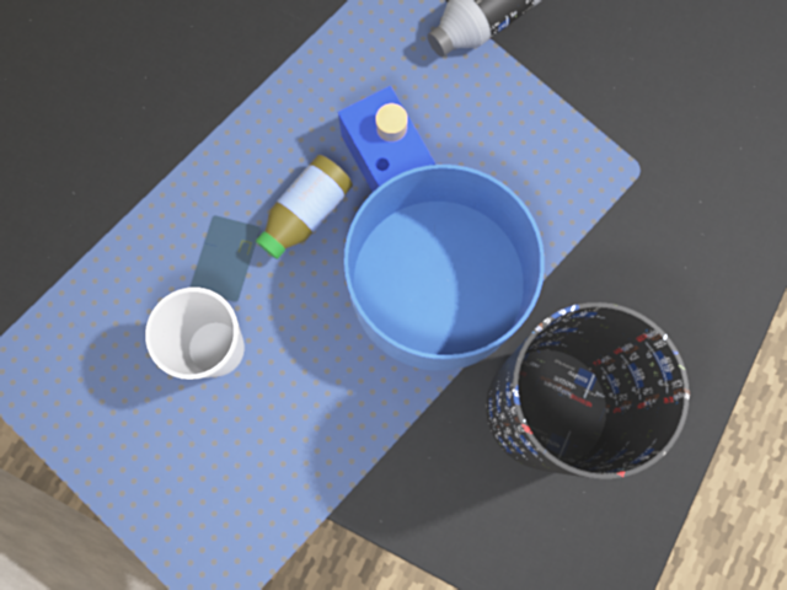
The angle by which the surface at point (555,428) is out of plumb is 90°.
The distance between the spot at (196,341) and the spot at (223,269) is 8.1 cm.
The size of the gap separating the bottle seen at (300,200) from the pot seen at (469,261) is 4.1 cm.
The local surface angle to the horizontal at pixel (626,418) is 89°.
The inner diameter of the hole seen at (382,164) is 1.5 cm.
